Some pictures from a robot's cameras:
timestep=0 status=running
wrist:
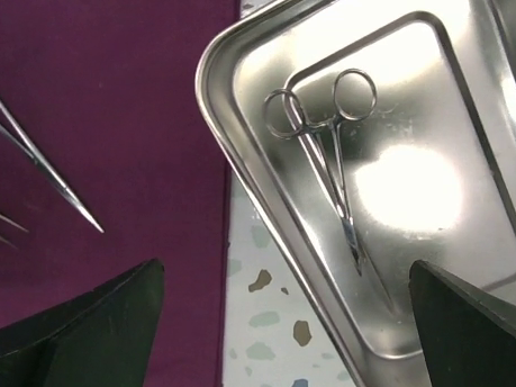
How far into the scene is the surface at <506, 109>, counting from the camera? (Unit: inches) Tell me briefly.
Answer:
Approximately 9.3 in.
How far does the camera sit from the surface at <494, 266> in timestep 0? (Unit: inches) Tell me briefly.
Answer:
That's 10.3 in.
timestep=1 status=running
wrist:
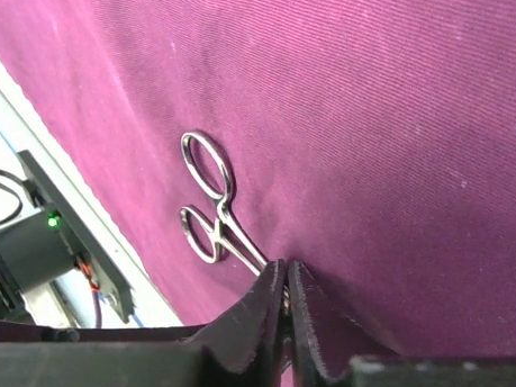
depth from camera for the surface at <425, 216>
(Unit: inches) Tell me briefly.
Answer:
3.7 in, roughly.
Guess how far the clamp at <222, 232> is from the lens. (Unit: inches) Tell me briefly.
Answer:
Depth: 6.8 in.
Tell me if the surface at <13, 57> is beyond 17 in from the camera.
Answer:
nope
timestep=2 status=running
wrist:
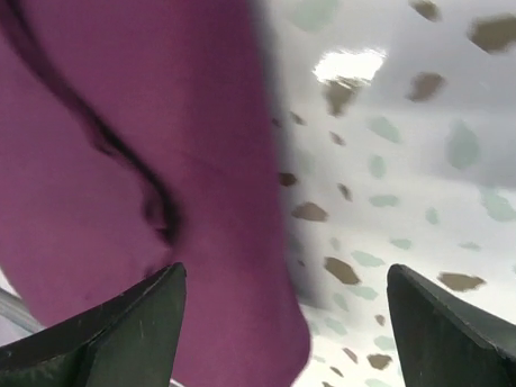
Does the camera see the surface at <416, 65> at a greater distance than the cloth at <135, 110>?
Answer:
nope
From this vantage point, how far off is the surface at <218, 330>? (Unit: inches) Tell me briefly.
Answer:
I'd estimate 8.4 in.
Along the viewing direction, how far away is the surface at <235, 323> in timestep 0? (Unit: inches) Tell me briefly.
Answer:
That's 11.8 in.
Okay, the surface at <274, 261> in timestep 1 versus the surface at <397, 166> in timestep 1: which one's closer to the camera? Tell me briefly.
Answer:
The surface at <397, 166> in timestep 1 sits closer.
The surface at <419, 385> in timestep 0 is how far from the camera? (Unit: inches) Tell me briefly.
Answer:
Roughly 10.8 in from the viewpoint.
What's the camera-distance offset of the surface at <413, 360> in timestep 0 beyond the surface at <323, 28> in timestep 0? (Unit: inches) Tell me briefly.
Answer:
Roughly 2.0 in farther from the camera.
